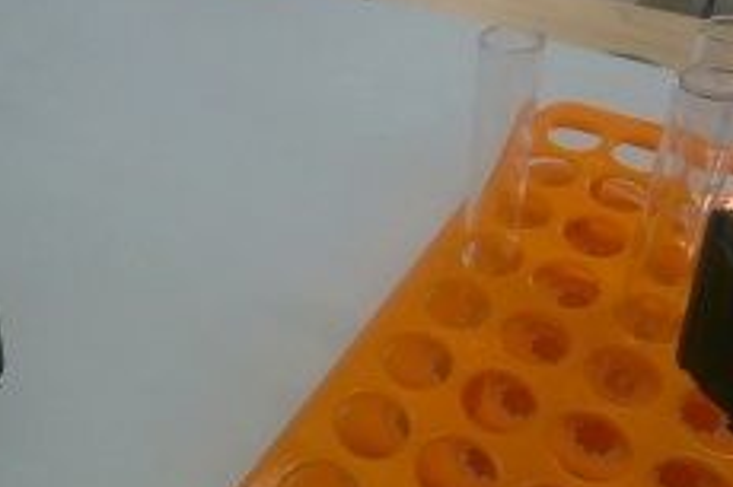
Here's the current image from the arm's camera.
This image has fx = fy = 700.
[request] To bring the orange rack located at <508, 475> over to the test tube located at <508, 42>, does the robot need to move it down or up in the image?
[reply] Up
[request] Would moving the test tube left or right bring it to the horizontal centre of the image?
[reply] Left
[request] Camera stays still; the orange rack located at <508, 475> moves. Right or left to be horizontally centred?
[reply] Left
